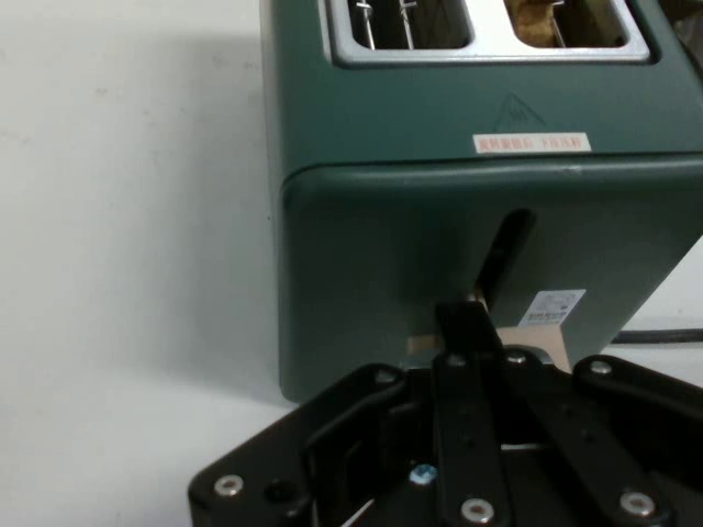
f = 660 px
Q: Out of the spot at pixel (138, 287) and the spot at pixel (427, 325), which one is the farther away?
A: the spot at pixel (138, 287)
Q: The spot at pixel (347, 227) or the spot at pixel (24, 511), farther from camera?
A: the spot at pixel (24, 511)
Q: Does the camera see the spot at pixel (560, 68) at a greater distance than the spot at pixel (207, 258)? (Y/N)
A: N
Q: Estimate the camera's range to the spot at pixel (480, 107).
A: roughly 7.1 inches
